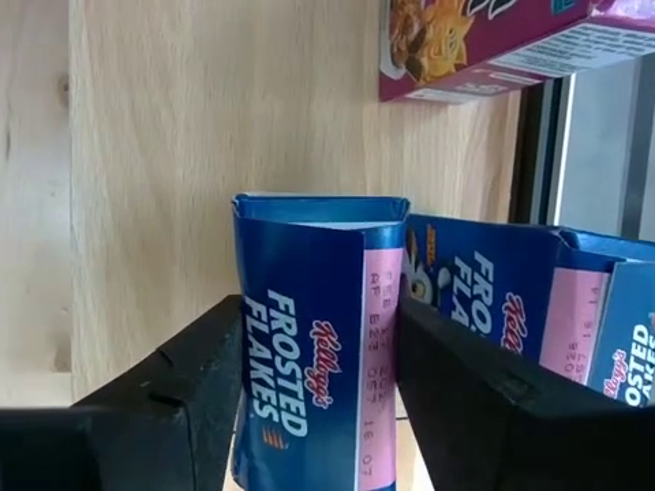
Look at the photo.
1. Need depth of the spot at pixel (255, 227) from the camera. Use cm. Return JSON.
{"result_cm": 9.0}
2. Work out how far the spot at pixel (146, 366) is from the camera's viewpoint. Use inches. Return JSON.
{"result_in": 2.6}
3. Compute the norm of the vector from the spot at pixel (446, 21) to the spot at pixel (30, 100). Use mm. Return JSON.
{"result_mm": 203}
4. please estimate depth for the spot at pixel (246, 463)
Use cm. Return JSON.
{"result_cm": 10.0}
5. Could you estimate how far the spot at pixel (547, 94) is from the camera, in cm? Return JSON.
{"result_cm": 29.3}
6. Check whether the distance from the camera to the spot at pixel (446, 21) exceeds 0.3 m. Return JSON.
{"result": false}
